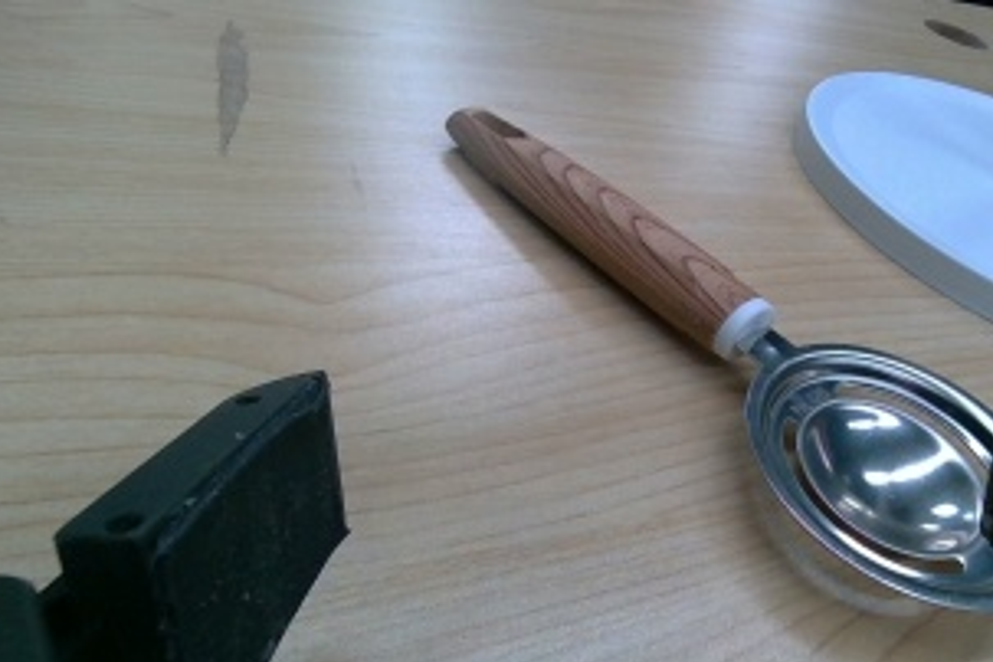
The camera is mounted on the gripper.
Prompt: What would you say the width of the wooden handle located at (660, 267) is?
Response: 0.020 meters

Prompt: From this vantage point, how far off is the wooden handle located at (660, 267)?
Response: 0.181 meters

